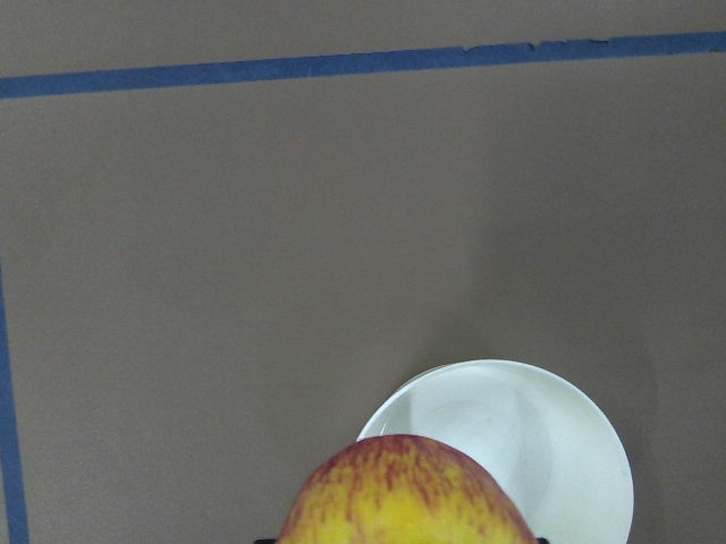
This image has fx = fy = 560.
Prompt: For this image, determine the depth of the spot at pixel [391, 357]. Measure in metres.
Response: about 0.267 m

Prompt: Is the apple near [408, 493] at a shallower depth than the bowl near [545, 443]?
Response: yep

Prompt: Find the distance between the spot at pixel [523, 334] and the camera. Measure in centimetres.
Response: about 26.9 cm

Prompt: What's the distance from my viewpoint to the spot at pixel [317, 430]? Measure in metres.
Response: about 0.268 m

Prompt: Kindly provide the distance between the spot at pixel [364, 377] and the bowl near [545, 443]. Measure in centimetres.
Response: about 9.2 cm

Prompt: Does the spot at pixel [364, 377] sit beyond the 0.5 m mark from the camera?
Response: nope

